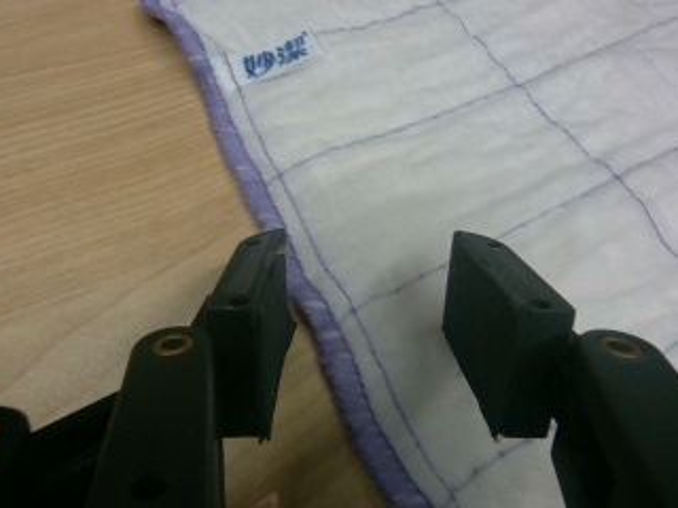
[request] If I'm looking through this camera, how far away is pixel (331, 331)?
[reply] 0.114 meters
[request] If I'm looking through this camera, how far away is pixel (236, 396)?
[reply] 0.074 meters
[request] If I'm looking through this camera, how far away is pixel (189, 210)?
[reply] 0.127 meters
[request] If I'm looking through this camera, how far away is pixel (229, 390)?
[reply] 0.073 meters
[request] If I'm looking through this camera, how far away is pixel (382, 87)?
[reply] 0.154 meters
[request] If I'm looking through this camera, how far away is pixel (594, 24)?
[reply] 0.177 meters
